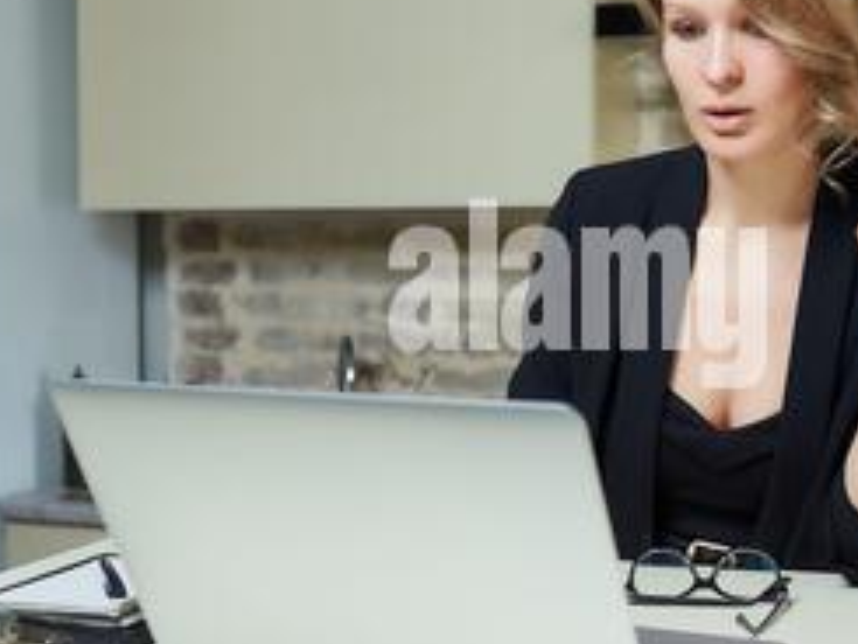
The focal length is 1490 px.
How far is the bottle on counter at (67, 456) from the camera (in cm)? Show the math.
Edge pixels: (72, 368), (74, 496)
Real size ≈ 29.4 cm
Apparent size = √((74 − 72)² + (496 − 368)²) = 128 px
Depth = focal length × real size / apparent size = 1490 × 29.4 / 128 = 342.2 cm
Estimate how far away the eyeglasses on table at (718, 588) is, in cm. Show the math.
Edge pixels: (631, 561), (791, 603)
Real size ≈ 16.5 cm
Apparent size = √((791 − 631)² + (603 − 561)²) = 165 px
Depth = focal length × real size / apparent size = 1490 × 16.5 / 165 = 149.0 cm
